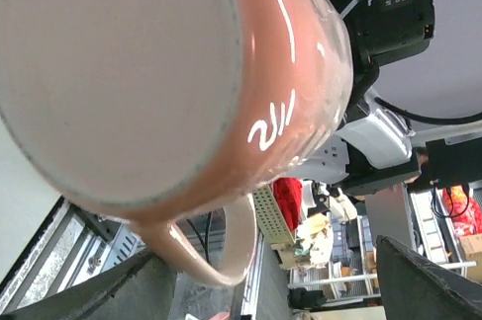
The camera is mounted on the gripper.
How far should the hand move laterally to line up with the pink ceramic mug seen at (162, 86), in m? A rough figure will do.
0.02 metres to the left, roughly.
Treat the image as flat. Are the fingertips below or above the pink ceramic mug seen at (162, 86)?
In the image, the fingertips are below the pink ceramic mug seen at (162, 86).
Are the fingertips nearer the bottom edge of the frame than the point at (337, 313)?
No.
